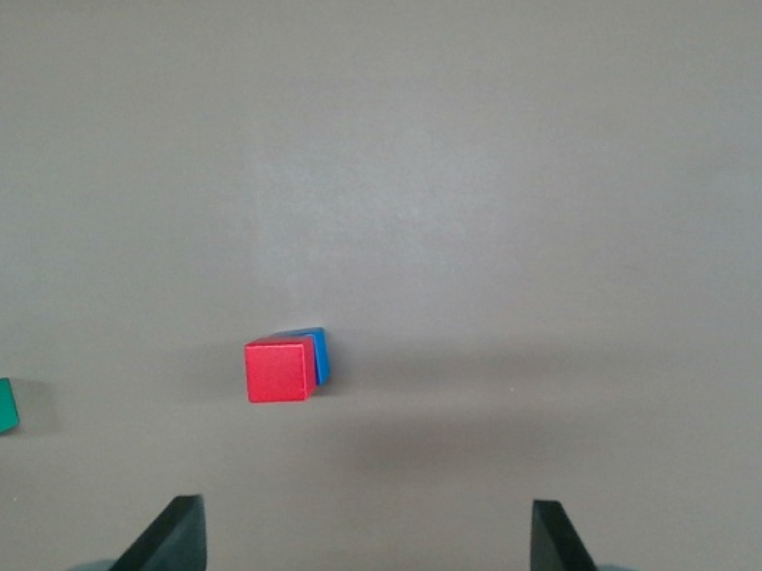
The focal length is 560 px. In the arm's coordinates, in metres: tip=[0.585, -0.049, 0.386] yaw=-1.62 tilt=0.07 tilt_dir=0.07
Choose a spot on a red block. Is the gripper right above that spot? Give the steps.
Red block: at (280, 360)
Spot straight below the gripper: (398, 352)
Gap right in the picture: about -0.094 m
Gap up in the picture: about 0.005 m
Picture right, in the arm's axes = (cos(yaw), sin(yaw)) = (cos(-1.62), sin(-1.62)) = (-0.049, -0.999)
Picture up, in the arm's axes = (-sin(yaw), cos(yaw)) = (0.999, -0.049)
Move = gap right * picture right + gap up * picture up = -0.094 * (-0.049, -0.999) + 0.005 * (0.999, -0.049) = (0.010, 0.094) m
Goal = tip + move = (0.585, -0.049) + (0.010, 0.094) = (0.595, 0.045) m
Distance to move = sqrt(0.010^2 + 0.094^2) = 0.095 m
Lined up (within 0.02 m)? 0.095 >= 0.02, so no
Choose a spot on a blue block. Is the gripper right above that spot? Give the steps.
Blue block: at (322, 336)
Spot straight below the gripper: (398, 352)
Gap right in the picture: about -0.074 m
Gap up in the picture: about 0.017 m
Picture right, in the arm's axes = (cos(yaw), sin(yaw)) = (cos(-1.62), sin(-1.62)) = (-0.049, -0.999)
Picture up, in the arm's axes = (-sin(yaw), cos(yaw)) = (0.999, -0.049)
Move = gap right * picture right + gap up * picture up = -0.074 * (-0.049, -0.999) + 0.017 * (0.999, -0.049) = (0.021, 0.073) m
Goal = tip + move = (0.585, -0.049) + (0.021, 0.073) = (0.606, 0.024) m
Distance to move = sqrt(0.021^2 + 0.073^2) = 0.076 m
Lined up (within 0.02 m)? 0.076 >= 0.02, so no
